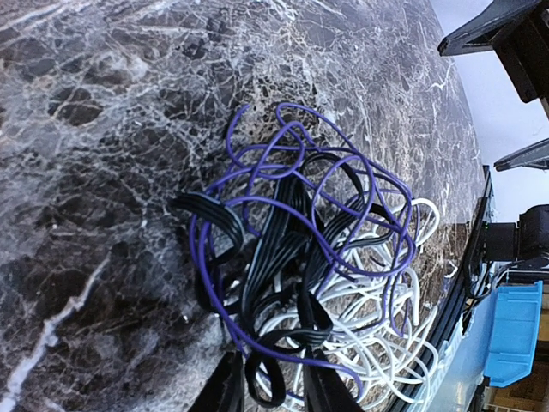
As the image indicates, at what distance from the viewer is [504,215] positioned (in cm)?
52.9

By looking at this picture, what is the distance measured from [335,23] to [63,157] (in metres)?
0.190

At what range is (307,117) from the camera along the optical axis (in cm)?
15.3

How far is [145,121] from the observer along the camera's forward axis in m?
0.100

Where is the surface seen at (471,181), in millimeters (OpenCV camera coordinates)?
(317, -40, 381)

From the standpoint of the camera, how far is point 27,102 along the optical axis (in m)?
0.073

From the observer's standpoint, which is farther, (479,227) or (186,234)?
(479,227)

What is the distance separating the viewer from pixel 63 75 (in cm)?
8.0

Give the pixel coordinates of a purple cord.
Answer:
(292, 210)

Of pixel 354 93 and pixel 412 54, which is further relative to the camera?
pixel 412 54

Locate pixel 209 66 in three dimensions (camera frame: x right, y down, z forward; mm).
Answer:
(-25, -62, 117)

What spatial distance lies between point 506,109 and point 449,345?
1.476 feet

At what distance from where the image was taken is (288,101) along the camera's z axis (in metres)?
0.145

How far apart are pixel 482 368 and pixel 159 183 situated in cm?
77.4

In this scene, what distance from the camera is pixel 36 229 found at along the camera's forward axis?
0.248 ft

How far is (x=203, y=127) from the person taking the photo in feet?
0.380

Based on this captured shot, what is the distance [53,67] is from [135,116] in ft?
0.125

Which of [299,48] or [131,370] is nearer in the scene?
[131,370]
